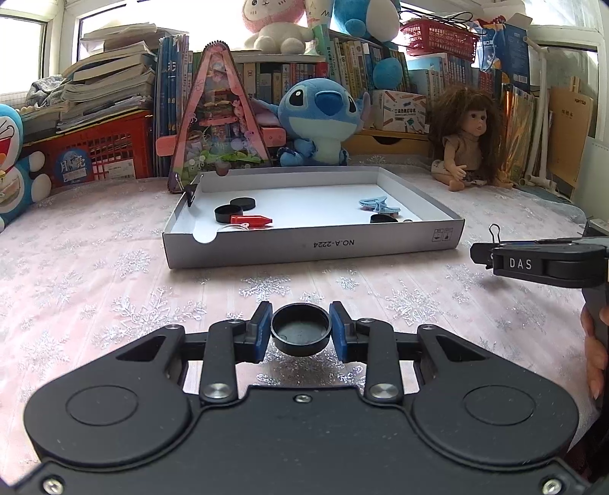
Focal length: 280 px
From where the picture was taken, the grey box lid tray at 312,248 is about two hundred forty-five millimetres away.
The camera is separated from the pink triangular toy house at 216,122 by four hundred nineteen millimetres.
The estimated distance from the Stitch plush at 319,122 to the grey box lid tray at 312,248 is two hundred seventy-nine millimetres.
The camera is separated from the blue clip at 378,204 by three hundred fifty-one millimetres.
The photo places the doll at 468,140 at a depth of five hundred seventeen millimetres.
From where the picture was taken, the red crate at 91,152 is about four hundred thirty-five millimetres away.
